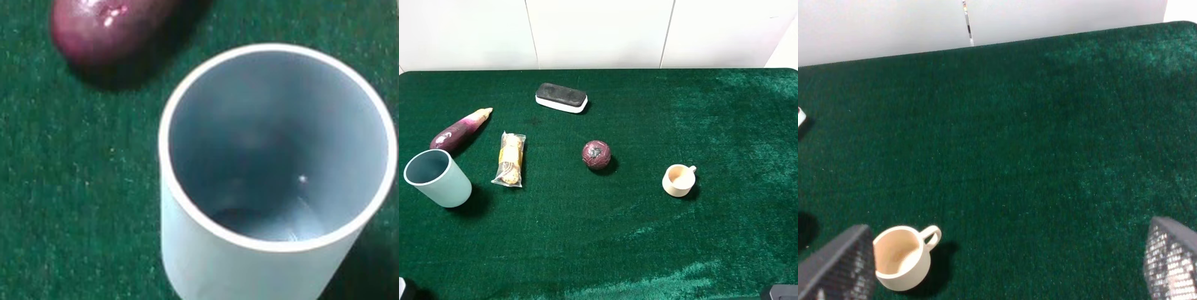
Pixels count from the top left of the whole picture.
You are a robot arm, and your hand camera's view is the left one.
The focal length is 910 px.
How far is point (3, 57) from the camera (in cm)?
41.8
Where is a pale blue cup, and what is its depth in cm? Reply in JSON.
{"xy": [273, 179], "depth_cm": 36.5}
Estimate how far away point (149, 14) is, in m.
0.391
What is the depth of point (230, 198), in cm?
37.8
